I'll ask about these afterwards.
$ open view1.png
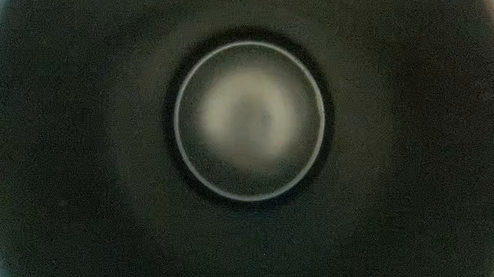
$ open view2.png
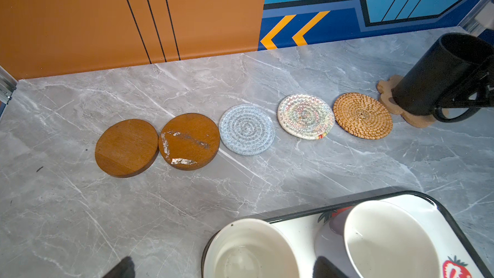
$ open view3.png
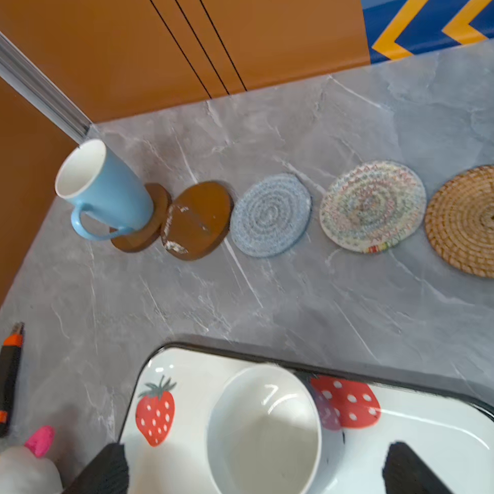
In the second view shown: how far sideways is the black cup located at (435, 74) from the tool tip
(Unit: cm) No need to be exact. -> Right by 35 centimetres.
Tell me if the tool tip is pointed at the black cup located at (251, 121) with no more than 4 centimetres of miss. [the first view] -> Yep.
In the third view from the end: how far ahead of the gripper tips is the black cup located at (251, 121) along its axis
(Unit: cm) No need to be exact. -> 6 centimetres.
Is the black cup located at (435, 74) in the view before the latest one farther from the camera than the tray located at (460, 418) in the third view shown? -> Yep.
